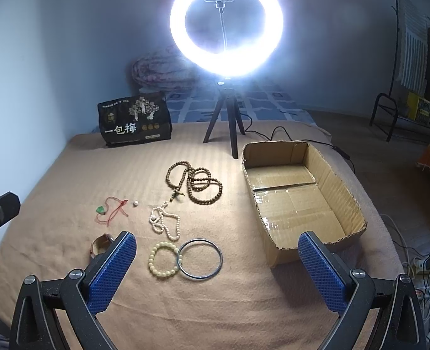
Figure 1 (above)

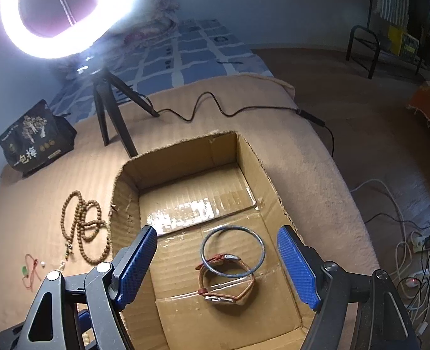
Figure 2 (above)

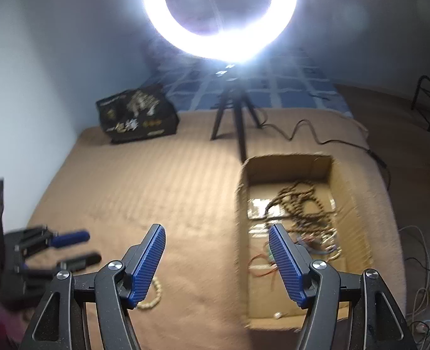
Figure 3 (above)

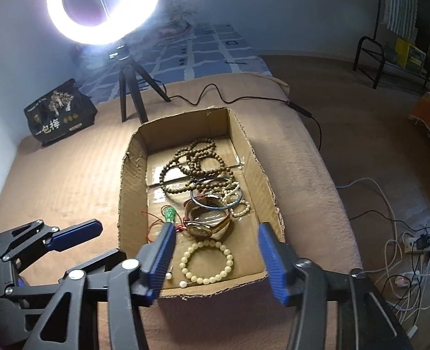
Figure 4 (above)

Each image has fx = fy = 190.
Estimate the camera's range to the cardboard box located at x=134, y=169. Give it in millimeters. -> 281
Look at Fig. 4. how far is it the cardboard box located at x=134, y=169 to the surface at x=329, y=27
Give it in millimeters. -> 1882
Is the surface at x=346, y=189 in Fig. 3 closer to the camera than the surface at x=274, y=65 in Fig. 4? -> Yep.
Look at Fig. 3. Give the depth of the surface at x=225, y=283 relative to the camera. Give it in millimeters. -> 253
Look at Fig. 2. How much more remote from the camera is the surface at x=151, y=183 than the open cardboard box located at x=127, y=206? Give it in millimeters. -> 41
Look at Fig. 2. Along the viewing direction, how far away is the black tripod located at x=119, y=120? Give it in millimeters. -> 278
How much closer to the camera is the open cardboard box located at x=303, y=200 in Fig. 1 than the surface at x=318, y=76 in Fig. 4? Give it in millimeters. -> 779
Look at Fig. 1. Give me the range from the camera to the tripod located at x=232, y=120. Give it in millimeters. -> 478
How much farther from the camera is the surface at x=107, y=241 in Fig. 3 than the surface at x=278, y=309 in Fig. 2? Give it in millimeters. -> 168
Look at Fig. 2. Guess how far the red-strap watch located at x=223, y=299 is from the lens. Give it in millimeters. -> 161
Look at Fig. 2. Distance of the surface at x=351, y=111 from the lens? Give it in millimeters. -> 814
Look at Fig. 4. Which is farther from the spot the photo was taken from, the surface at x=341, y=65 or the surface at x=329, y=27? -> surface at x=341, y=65
